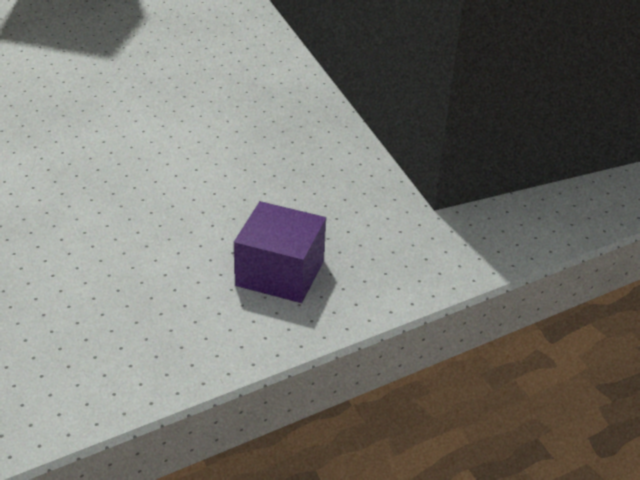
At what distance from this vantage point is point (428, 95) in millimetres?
402

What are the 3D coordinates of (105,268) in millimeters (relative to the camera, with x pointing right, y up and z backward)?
(-84, -11, -387)

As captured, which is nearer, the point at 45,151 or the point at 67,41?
the point at 45,151

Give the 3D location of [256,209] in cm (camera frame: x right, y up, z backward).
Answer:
(-2.5, 1.2, -38.2)

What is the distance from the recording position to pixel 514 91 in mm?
396

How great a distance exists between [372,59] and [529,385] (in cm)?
82.9

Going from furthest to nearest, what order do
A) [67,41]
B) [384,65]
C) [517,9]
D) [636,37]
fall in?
[67,41], [384,65], [636,37], [517,9]

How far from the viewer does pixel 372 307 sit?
375 millimetres

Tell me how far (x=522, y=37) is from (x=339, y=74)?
0.13m

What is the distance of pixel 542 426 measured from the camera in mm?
1152

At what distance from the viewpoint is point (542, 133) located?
41.8cm

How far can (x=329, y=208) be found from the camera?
1.379 ft

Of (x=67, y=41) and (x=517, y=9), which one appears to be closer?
(x=517, y=9)

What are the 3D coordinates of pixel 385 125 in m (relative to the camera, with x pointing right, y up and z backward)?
(0.030, 0.052, -0.449)

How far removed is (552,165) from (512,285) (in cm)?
7.2

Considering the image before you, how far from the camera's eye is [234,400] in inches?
13.45

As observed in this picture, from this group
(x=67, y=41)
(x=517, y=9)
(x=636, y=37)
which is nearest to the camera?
(x=517, y=9)

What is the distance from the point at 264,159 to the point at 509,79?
0.384 ft

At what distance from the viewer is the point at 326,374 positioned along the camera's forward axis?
1.180 ft

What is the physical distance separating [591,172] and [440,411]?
0.76 m

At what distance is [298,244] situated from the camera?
367 mm

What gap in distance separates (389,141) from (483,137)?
56 millimetres
